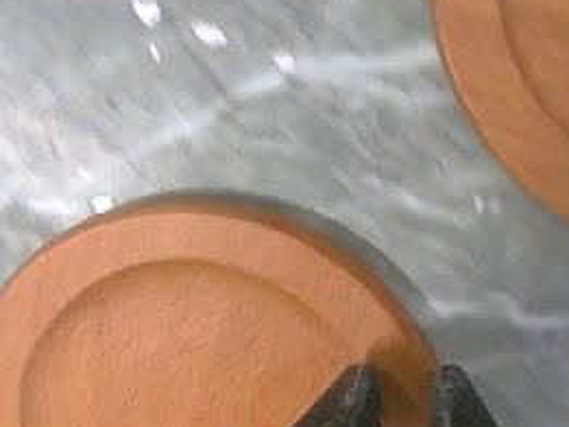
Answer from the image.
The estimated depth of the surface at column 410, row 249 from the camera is 6 inches.
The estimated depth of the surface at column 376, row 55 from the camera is 6 inches.
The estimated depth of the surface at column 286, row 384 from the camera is 6 inches.
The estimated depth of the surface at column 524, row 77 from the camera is 5 inches.
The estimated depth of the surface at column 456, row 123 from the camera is 6 inches.
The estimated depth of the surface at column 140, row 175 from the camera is 6 inches.
